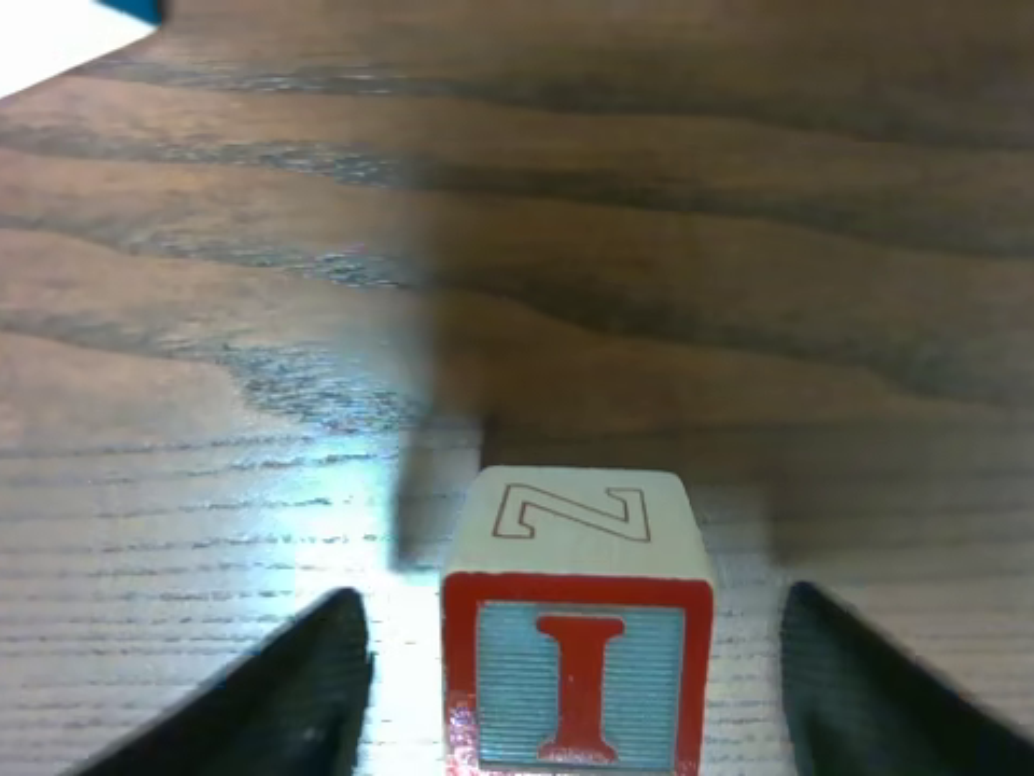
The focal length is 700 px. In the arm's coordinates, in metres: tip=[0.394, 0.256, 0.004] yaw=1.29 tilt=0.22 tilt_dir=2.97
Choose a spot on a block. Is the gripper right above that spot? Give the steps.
Block: at (578, 580)
Spot straight below the gripper: (562, 641)
Gap right in the picture ≈ 0.003 m
Gap up in the picture ≈ 0.019 m
Picture right, in the arm's axes = (cos(yaw), sin(yaw)) = (cos(1.29), sin(1.29)) = (0.277, 0.961)
Picture up, in the arm's axes = (-sin(yaw), cos(yaw)) = (-0.961, 0.277)
Move = gap right × picture right + gap up × picture up = 0.003 × (0.277, 0.961) + 0.019 × (-0.961, 0.277) = (-0.017, 0.008) m
Goal = tip + move = (0.394, 0.256) + (-0.017, 0.008) = (0.377, 0.264) m
Distance to move = √((-0.017)² + 0.008²) = 0.019 m
Lined up (within 0.02 m)? 0.019 < 0.02, so yes
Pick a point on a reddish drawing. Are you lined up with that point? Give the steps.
Reddish drawing: at (524, 496)
Spot straight below the gripper: (562, 641)
Gap right in the picture ≈ -0.005 m
Gap up in the picture ≈ 0.020 m
Picture right, in the arm's axes = (cos(yaw), sin(yaw)) = (cos(1.29), sin(1.29)) = (0.277, 0.961)
Picture up, in the arm's axes = (-sin(yaw), cos(yaw)) = (-0.961, 0.277)
Move = gap right × picture right + gap up × picture up = -0.005 × (0.277, 0.961) + 0.020 × (-0.961, 0.277) = (-0.021, 0.001) m
Goal = tip + move = (0.394, 0.256) + (-0.021, 0.001) = (0.373, 0.257) m
Distance to move = √((-0.021)² + 0.001²) = 0.021 m
Lined up (within 0.02 m)? 0.021 ≥ 0.02, so no
